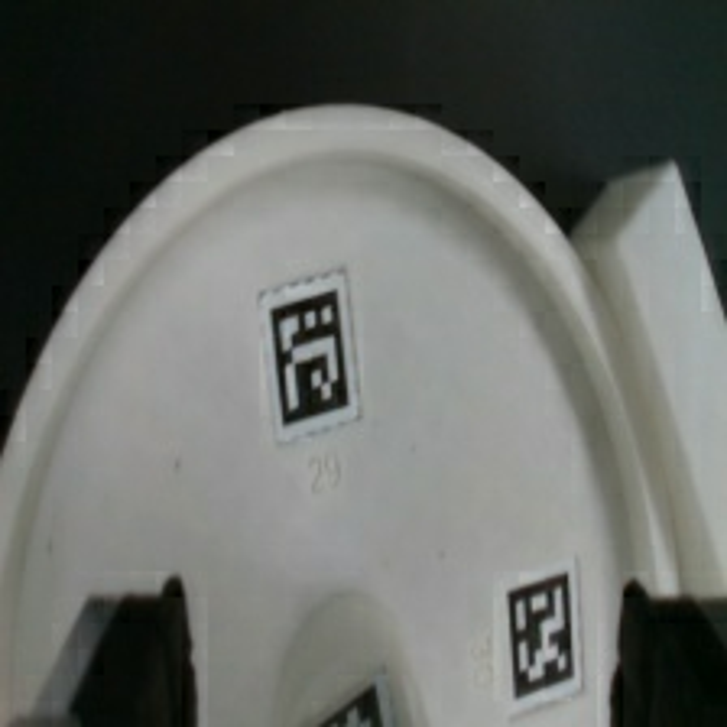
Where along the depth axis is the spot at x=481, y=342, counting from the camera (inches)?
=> About 6.2 in
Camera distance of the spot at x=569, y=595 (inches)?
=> About 6.5 in
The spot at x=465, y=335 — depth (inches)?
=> About 6.2 in
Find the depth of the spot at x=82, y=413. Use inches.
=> About 5.6 in
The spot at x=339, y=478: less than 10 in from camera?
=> Yes
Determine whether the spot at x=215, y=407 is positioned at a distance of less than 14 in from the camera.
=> Yes
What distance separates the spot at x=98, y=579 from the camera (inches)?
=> About 5.8 in
